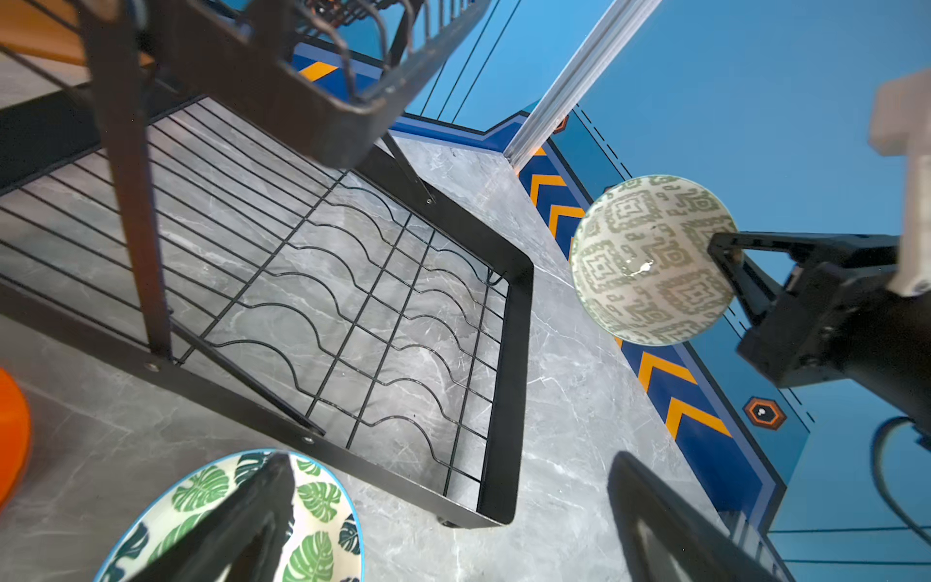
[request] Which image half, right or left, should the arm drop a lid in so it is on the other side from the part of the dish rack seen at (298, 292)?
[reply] right
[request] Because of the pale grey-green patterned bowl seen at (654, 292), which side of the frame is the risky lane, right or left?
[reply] right
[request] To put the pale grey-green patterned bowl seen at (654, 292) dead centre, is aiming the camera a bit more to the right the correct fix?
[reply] yes
